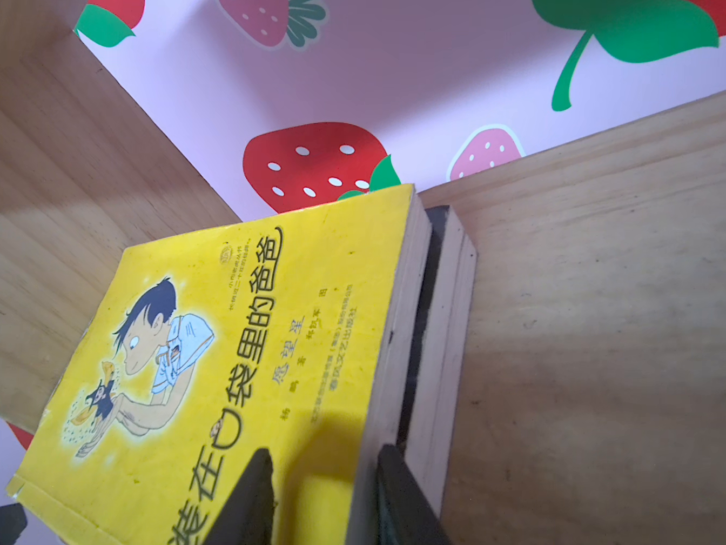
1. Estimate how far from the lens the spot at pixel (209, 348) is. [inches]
6.0 in
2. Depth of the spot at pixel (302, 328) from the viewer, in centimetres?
13.1 cm
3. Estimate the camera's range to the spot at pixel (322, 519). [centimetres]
9.0 cm
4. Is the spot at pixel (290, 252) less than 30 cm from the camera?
yes
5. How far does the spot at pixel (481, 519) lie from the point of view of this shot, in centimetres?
11.2 cm
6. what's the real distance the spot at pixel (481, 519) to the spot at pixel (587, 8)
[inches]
11.5 in
